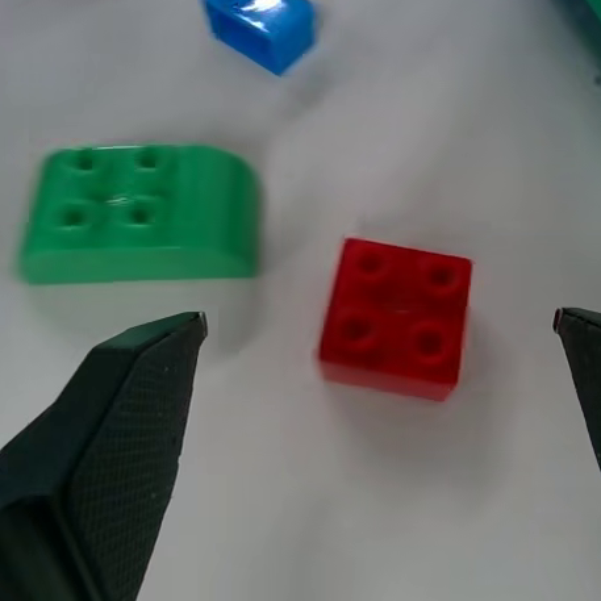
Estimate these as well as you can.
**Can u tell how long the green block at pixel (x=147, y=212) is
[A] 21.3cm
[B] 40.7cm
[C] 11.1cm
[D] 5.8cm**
[D] 5.8cm

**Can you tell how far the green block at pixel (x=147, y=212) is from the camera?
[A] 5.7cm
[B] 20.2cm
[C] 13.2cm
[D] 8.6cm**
[C] 13.2cm

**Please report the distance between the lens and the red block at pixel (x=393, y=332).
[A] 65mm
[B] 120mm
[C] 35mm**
[B] 120mm

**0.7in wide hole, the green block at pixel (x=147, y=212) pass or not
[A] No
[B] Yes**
[A] No

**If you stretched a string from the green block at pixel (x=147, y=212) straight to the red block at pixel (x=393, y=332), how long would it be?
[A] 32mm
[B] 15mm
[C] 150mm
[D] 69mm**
[D] 69mm

